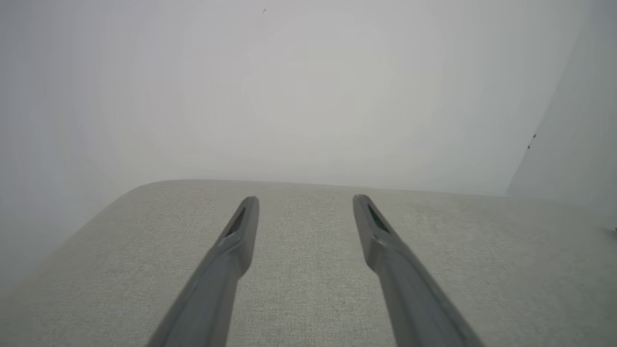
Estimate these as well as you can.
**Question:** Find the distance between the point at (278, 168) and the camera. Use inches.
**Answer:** 26.1 inches.

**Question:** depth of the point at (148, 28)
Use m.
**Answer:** 0.488 metres.

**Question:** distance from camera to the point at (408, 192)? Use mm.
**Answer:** 501 millimetres.

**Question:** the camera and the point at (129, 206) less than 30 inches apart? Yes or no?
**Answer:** Yes.

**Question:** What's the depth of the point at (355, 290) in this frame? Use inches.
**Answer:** 10.2 inches.

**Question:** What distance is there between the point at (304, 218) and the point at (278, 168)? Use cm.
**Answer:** 31.7 centimetres.

